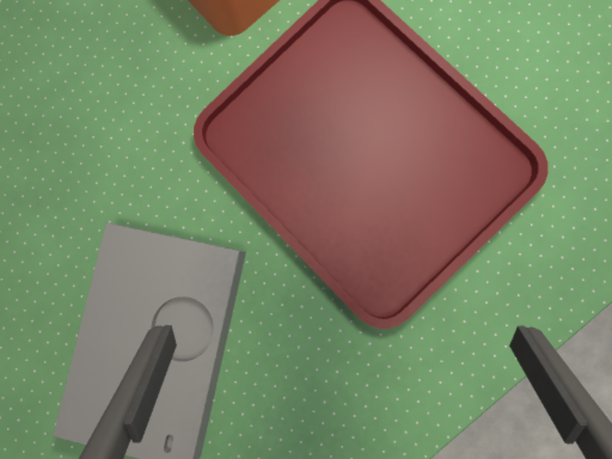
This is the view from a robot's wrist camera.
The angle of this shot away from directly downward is 6°.
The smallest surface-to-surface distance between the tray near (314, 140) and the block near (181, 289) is 31 millimetres.
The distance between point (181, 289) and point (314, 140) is 167 millimetres.
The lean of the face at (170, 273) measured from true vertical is 90°.
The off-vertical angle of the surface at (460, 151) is 90°.
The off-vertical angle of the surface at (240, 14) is 0°.
